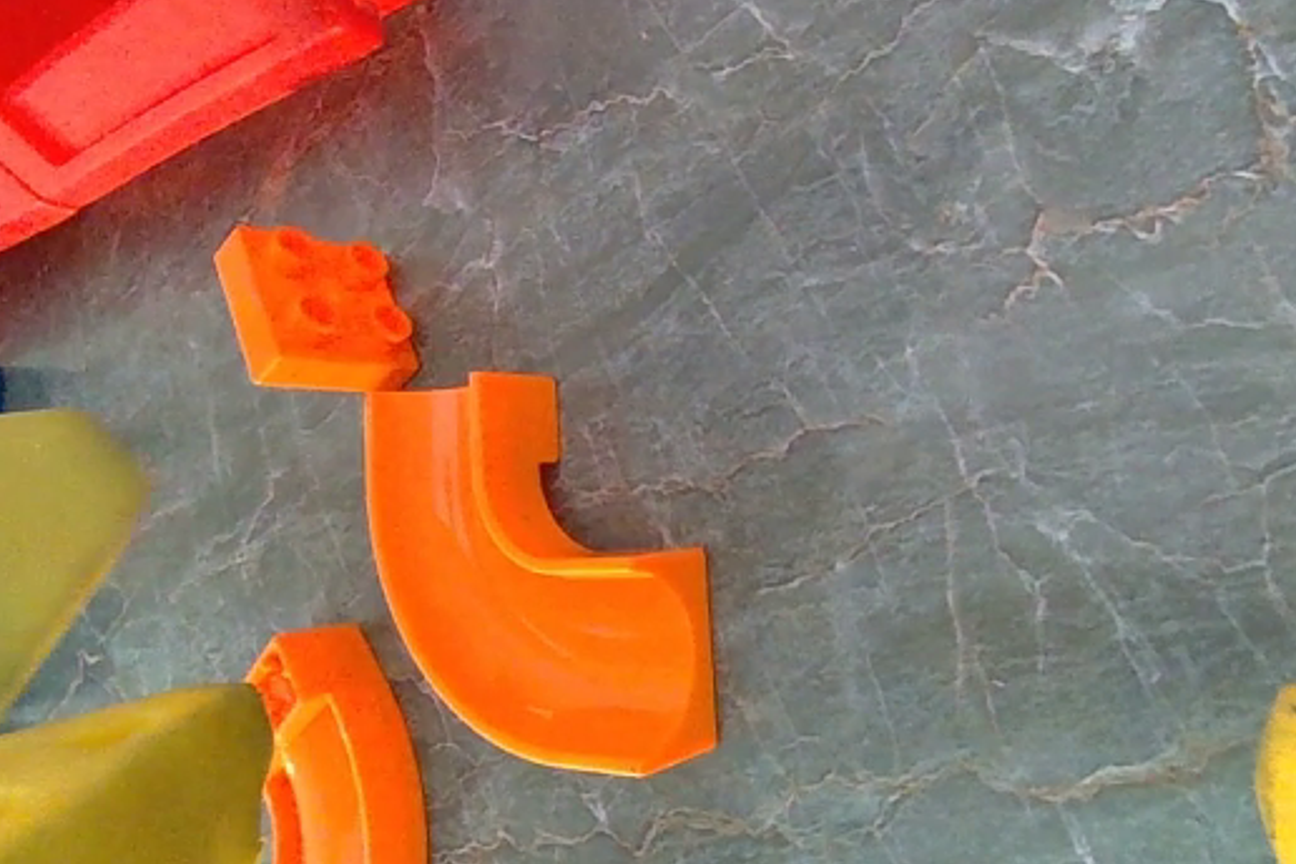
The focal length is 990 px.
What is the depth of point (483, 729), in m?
0.159
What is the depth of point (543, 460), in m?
0.177
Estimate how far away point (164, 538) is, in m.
0.257
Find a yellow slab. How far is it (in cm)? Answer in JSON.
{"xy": [46, 496], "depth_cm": 11.5}
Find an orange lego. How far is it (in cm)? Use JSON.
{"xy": [571, 654], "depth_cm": 15.9}
